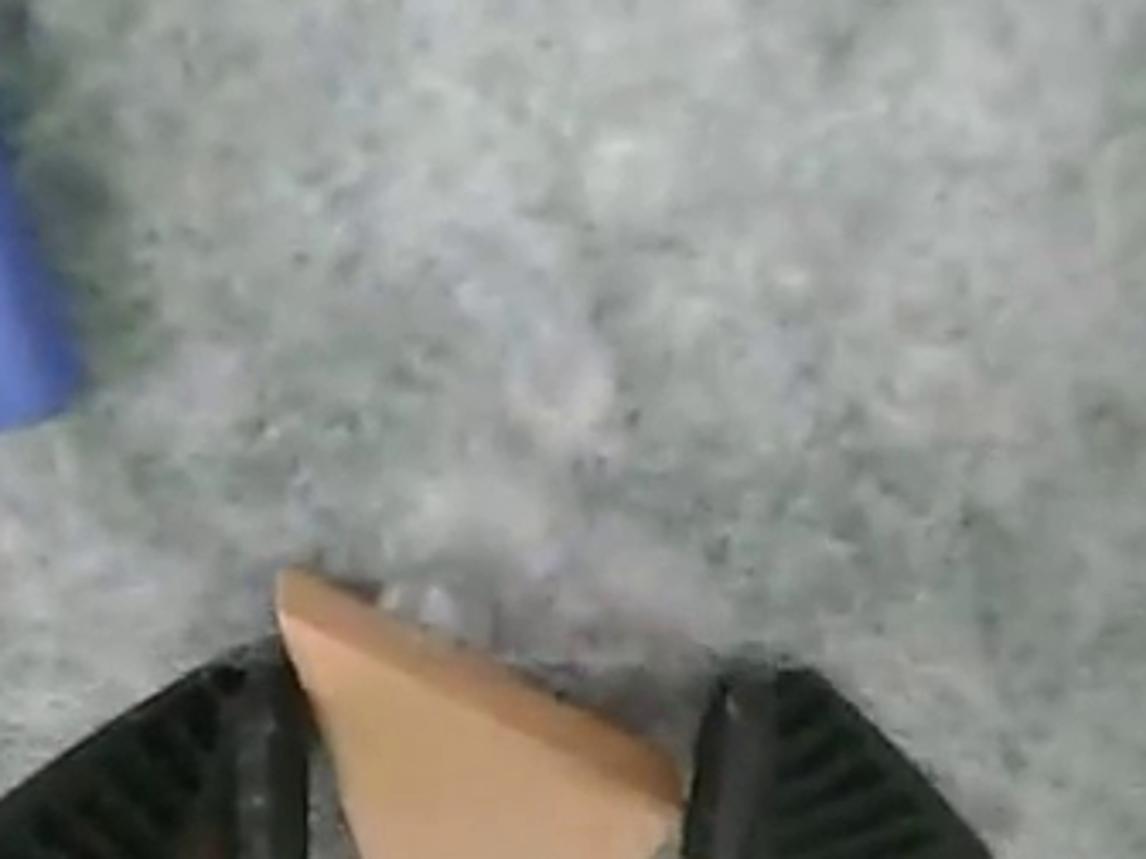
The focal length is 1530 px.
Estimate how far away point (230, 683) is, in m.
0.116
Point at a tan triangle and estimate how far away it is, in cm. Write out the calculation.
Location: (475, 836)
Opposite edges: (351, 835), (634, 735)
Span in the image = √((634 - 351)² + (835 - 735)²) = 300 px
True span ≈ 2.3 cm
Depth = focal length × true span / span in the image = 1530 × 2.3 / 300 = 11.7 cm
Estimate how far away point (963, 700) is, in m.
0.122
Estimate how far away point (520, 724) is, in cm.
11.3
